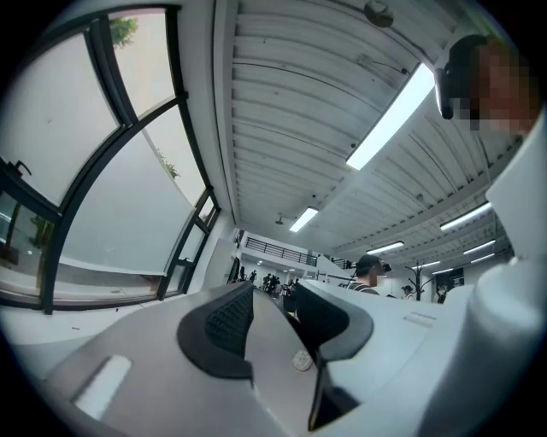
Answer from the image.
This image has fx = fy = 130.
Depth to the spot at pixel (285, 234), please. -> 427 centimeters
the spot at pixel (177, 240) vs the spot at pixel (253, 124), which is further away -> The spot at pixel (177, 240)
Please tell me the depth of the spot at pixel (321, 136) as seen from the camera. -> 136 centimeters
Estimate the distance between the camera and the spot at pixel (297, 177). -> 208 centimeters
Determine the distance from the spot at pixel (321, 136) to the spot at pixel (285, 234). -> 329 centimeters
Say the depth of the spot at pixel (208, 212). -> 297 centimeters
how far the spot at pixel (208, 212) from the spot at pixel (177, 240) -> 125 centimeters
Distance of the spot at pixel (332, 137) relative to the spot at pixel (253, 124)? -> 100 centimeters
